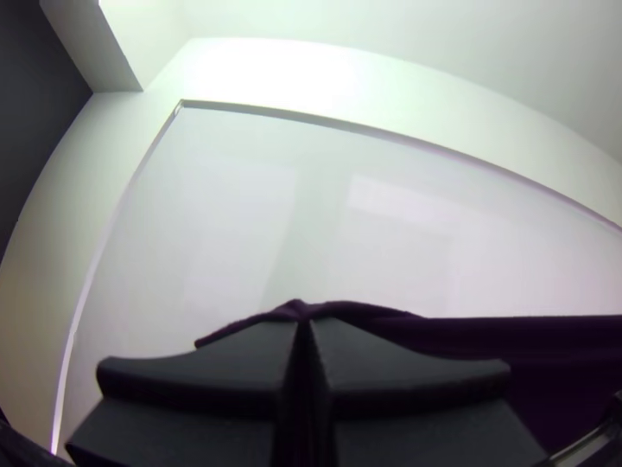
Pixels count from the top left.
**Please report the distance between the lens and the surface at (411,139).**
0.788 m

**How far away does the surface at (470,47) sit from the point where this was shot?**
0.788 m

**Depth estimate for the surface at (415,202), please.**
0.715 m

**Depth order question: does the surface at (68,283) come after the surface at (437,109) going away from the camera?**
nope

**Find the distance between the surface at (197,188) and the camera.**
0.757 m

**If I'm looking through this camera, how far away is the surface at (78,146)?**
0.881 m

